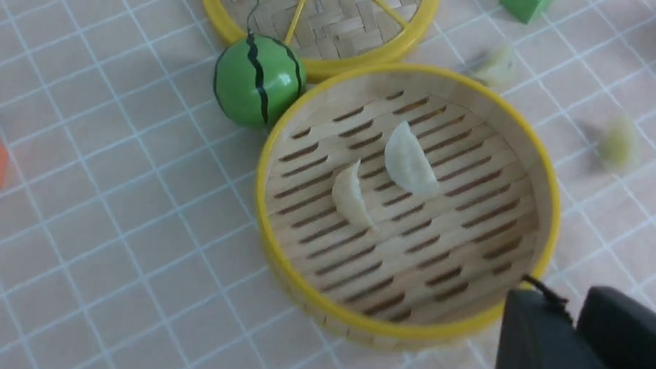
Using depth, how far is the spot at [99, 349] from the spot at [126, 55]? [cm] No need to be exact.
26 centimetres
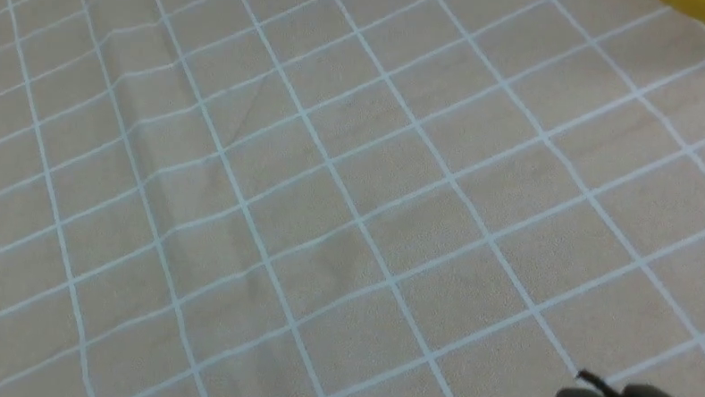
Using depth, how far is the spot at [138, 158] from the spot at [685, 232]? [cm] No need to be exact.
27 centimetres
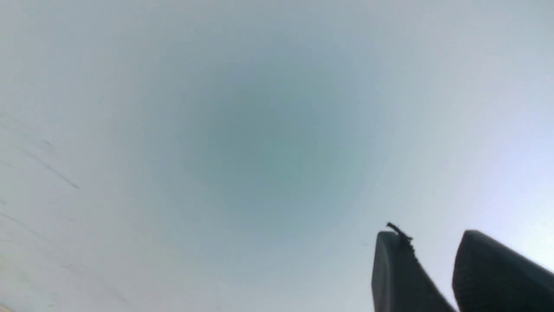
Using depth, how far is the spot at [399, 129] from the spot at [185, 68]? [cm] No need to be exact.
20 centimetres
